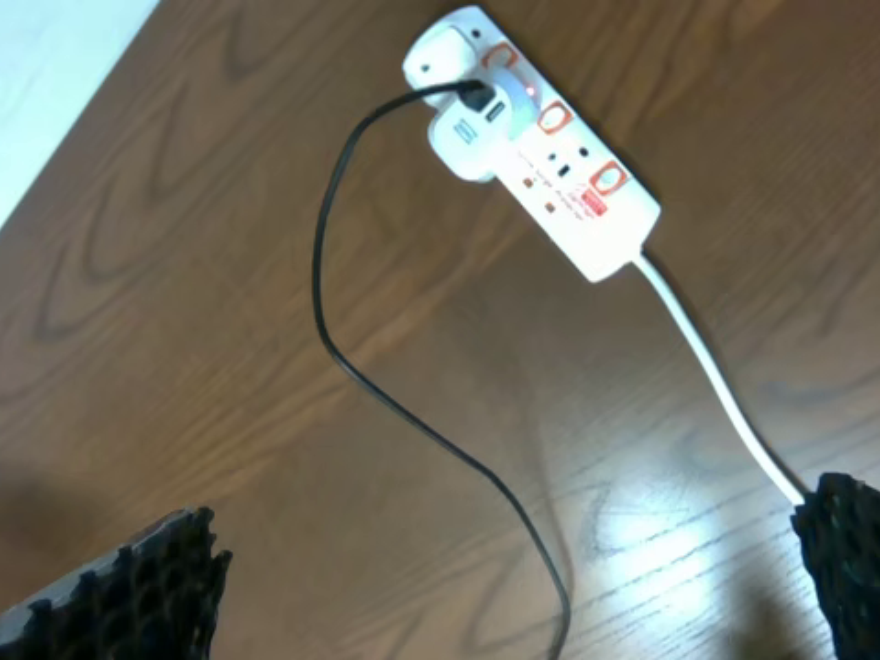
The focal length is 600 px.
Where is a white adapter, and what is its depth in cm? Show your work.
Location: (512, 134)
Edge pixels: (420, 39), (628, 263)
Size in the image = √((628 - 420)² + (263 - 39)²) = 306 px
Physical size ≈ 20.6 cm
Depth = focal length · physical size / size in the image = 600 · 20.6 / 306 = 40.4 cm
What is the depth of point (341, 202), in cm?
46.7
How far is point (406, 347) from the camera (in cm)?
46.7
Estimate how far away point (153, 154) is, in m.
0.51
